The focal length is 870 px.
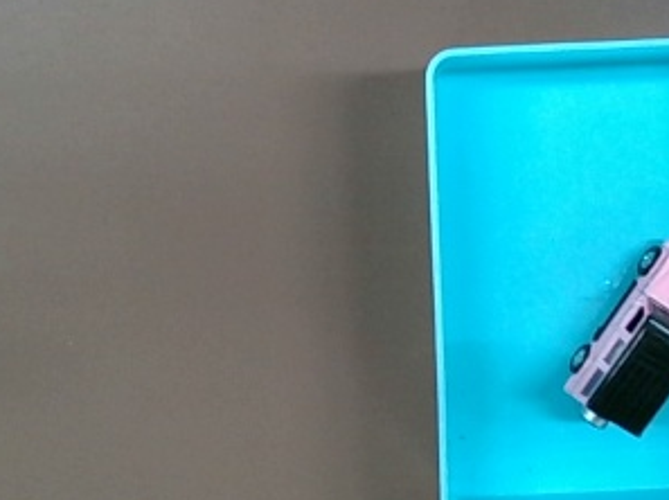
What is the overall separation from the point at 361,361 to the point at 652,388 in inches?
7.51

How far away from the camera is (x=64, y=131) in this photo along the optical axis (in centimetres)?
58.0

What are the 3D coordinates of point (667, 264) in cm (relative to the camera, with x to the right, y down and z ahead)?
(21.2, 0.9, 54.5)

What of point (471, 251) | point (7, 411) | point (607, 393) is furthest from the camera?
point (7, 411)

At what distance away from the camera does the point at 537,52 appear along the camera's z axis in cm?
46.2

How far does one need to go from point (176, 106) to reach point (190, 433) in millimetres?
226

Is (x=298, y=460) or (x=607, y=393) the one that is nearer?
(x=607, y=393)

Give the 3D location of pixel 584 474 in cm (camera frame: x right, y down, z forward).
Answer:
(17.6, 15.8, 61.0)

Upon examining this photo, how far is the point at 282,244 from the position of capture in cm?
58.8

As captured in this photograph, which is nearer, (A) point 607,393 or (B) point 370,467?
(A) point 607,393

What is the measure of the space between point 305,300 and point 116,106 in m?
0.18

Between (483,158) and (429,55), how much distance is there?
7.6 cm

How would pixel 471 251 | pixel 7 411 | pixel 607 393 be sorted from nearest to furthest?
pixel 607 393, pixel 471 251, pixel 7 411

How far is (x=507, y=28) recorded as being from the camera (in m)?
0.55

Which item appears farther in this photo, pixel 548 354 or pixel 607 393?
pixel 548 354

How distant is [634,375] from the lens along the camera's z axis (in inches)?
21.12

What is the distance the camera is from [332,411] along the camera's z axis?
2.000 feet

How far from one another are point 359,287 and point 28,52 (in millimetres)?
266

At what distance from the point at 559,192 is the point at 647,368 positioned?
12.6 centimetres

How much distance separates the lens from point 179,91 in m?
0.57

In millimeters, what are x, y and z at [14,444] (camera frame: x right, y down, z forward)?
(-224, 137, 625)

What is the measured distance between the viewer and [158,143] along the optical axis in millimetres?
579

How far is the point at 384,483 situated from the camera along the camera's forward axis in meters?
0.62
